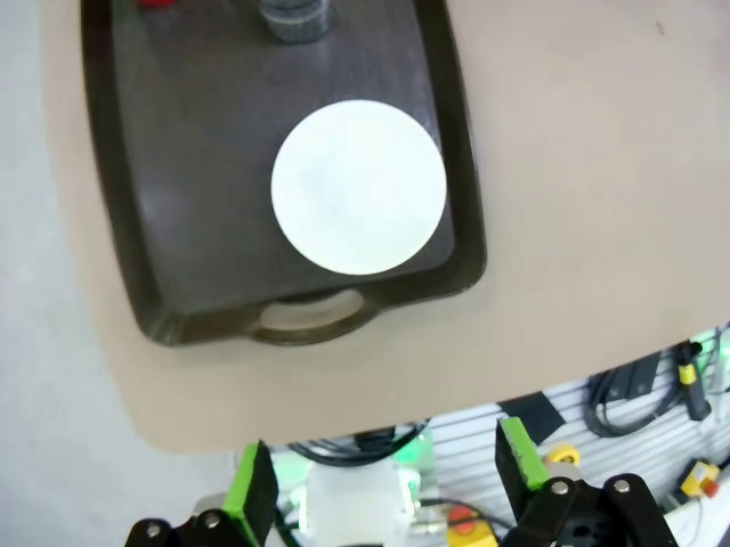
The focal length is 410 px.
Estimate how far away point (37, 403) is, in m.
1.279
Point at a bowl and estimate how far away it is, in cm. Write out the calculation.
Position in the image: (359, 188)
Opposite edges: (270, 188), (446, 188)
Size in the image = 446 - 270 = 176 px
Actual size ≈ 11.4 cm
Depth = focal length × actual size / size in the image = 410 × 11.4 / 176 = 26.6 cm
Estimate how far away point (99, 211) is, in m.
0.301
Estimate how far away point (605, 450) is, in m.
0.600
